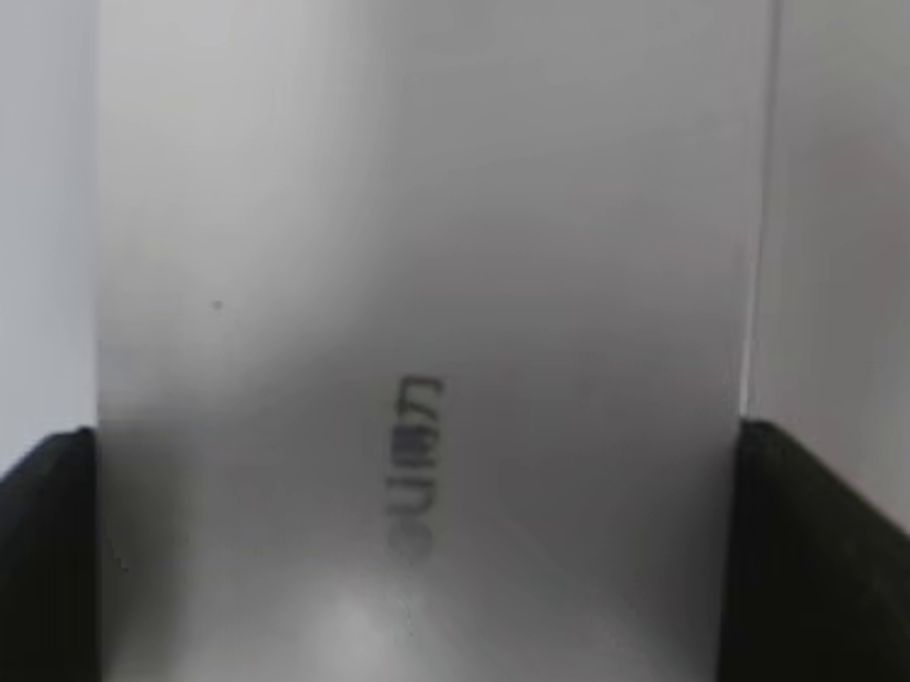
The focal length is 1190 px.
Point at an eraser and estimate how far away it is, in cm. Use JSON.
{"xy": [428, 202], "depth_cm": 10.6}
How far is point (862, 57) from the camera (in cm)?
18.3
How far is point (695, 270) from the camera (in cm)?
10.6
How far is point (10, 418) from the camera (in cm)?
18.9
